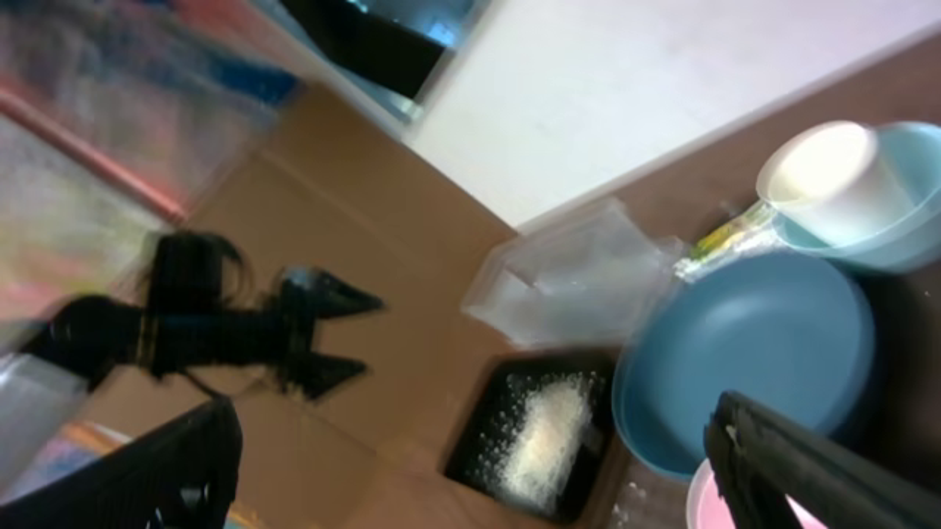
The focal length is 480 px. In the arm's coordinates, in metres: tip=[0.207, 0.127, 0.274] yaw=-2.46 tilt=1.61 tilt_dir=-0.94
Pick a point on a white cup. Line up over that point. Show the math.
White cup: at (828, 181)
Spot straight below the gripper: below the image
Gap right in the image ≈ 0.155 m
Gap up in the image ≈ 0.256 m
Image right, in the arm's axes = (cos(yaw), sin(yaw)) = (cos(-2.46), sin(-2.46)) = (-0.777, -0.630)
Image up, in the arm's axes = (-sin(yaw), cos(yaw)) = (0.630, -0.777)
Move = gap right × image right + gap up × image up = 0.155 × (-0.777, -0.630) + 0.256 × (0.630, -0.777) = (0.041, -0.297) m
Target = tip + move = (0.207, 0.127) + (0.041, -0.297) = (0.248, -0.170) m
Distance to move = √(0.041² + (-0.297)²) = 0.300 m
Lined up before the move (within 0.02 m)? 0.300 ≥ 0.02, so no
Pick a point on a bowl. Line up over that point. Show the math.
Bowl: at (900, 249)
Spot straight below the gripper: below the image
Gap right in the image ≈ 0.147 m
Gap up in the image ≈ 0.231 m
Image right, in the arm's axes = (cos(yaw), sin(yaw)) = (cos(-2.46), sin(-2.46)) = (-0.777, -0.630)
Image up, in the arm's axes = (-sin(yaw), cos(yaw)) = (0.630, -0.777)
Move = gap right × image right + gap up × image up = 0.147 × (-0.777, -0.630) + 0.231 × (0.630, -0.777) = (0.031, -0.272) m
Target = tip + move = (0.207, 0.127) + (0.031, -0.272) = (0.238, -0.145) m
Distance to move = √(0.031² + (-0.272)²) = 0.274 m
Lined up before the move (within 0.02 m)? 0.274 ≥ 0.02, so no
